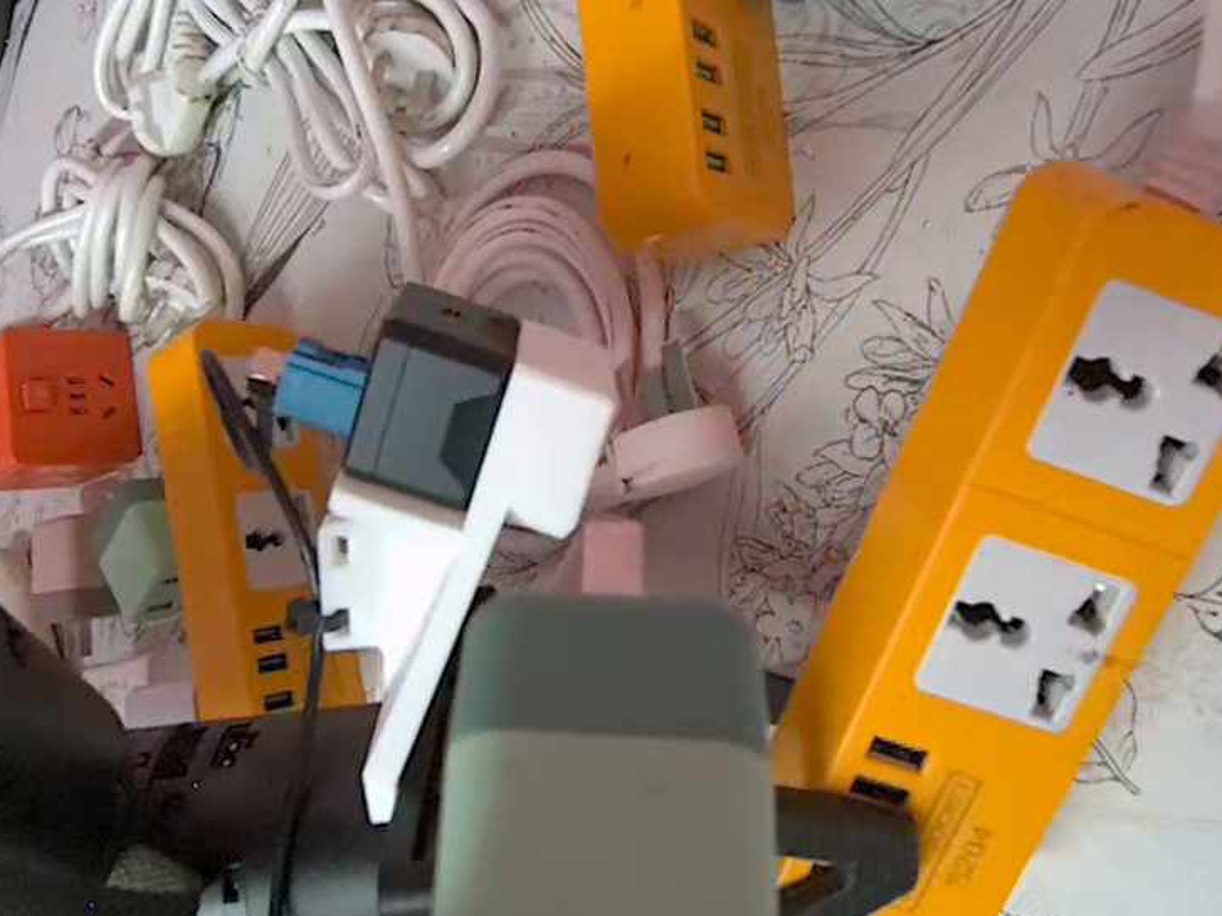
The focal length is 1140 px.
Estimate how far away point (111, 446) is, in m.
0.521
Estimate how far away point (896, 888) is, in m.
0.228
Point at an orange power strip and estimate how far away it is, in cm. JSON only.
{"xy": [1132, 336], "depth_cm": 20.4}
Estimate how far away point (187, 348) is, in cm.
42.1
